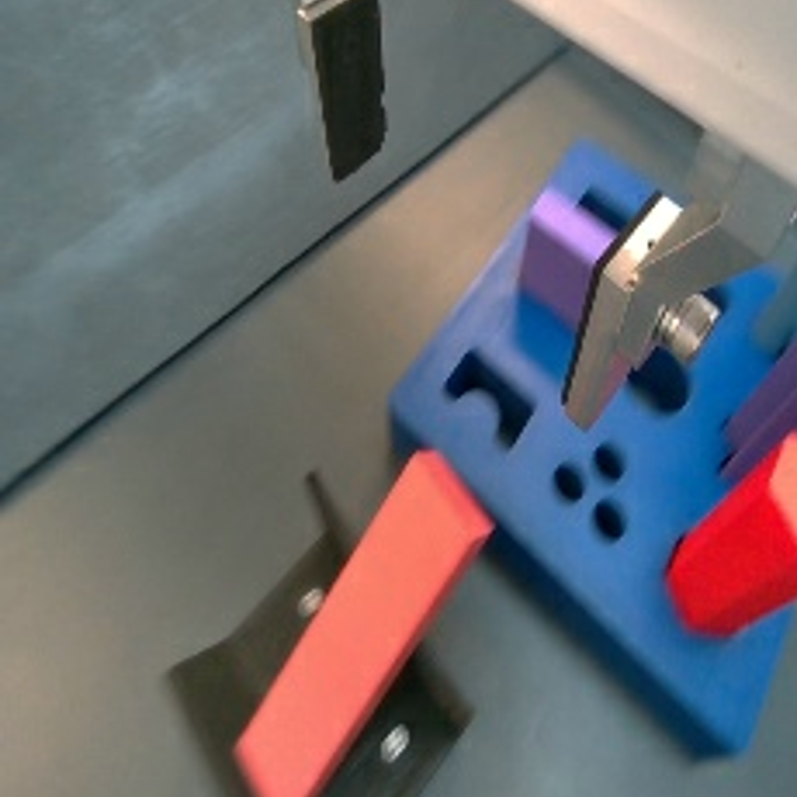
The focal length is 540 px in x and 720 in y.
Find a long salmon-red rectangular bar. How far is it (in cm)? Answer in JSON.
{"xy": [431, 528], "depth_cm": 23.7}
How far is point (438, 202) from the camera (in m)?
0.46
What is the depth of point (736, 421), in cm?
31.5
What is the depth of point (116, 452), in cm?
36.3
